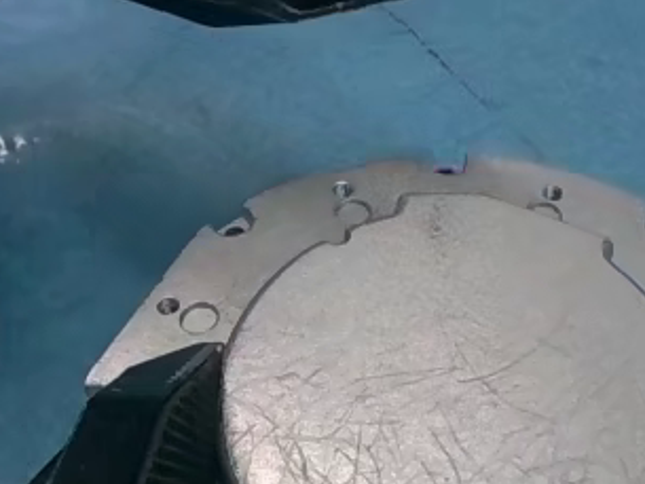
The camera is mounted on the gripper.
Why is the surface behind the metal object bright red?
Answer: The surface behind the metal object is not red; it is blue.
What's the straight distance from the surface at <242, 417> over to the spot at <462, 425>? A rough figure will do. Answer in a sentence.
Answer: Measured point to point, the surface at <242, 417> and the spot at <462, 425> are 24 mm apart.
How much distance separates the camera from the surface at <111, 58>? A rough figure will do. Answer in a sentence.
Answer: From where the picture was taken, the surface at <111, 58> is about 204 mm away.
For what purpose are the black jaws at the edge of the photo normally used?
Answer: They are normally used to grasp and hold objects.
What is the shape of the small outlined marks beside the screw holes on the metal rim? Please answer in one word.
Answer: Circular
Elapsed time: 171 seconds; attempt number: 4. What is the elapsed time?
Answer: 171 seconds
